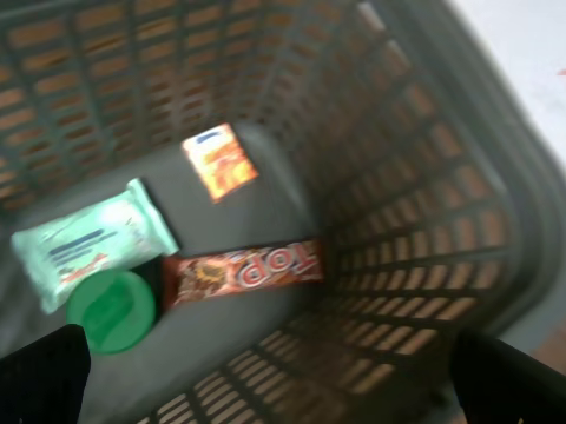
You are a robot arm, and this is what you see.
Operator: depth from camera for point x=310, y=328
Robot: About 356 mm.
Operator: please estimate depth for point x=13, y=181
Robot: About 316 mm.
Operator: What depth does the camera see point x=63, y=311 at?
Robot: About 354 mm.
